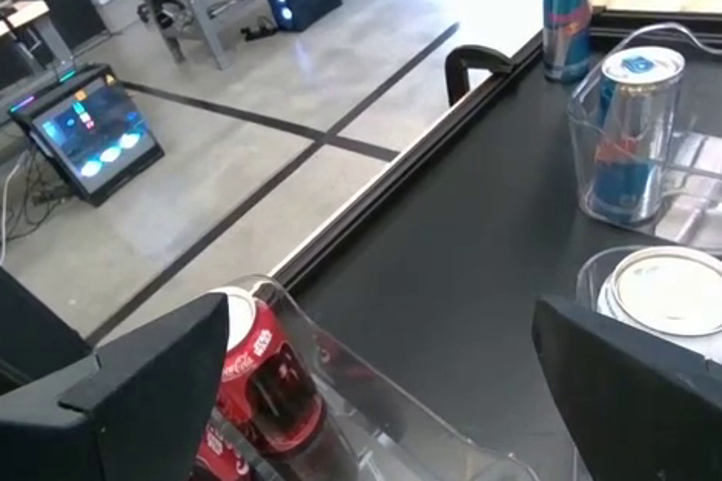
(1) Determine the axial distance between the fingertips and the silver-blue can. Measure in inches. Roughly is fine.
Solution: 5 in
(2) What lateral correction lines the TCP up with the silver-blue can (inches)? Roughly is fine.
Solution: Right: 6 in
